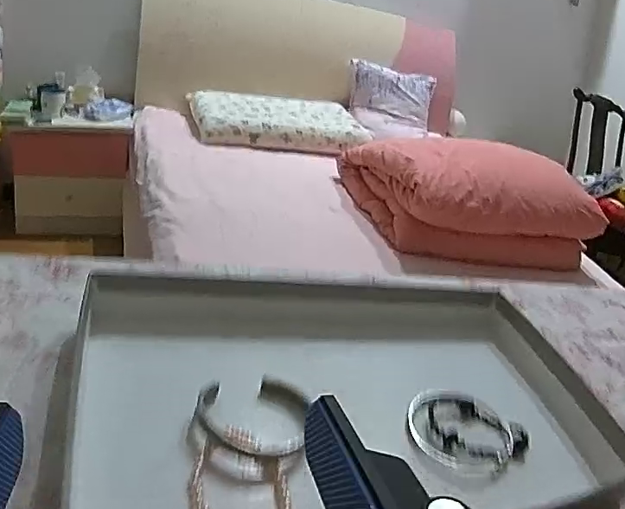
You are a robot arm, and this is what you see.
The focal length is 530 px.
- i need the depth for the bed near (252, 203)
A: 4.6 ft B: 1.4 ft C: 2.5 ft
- A: 4.6 ft
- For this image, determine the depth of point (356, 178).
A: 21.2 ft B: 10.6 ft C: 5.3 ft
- C: 5.3 ft
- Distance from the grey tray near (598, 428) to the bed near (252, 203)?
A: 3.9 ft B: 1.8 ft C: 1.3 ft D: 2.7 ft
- A: 3.9 ft
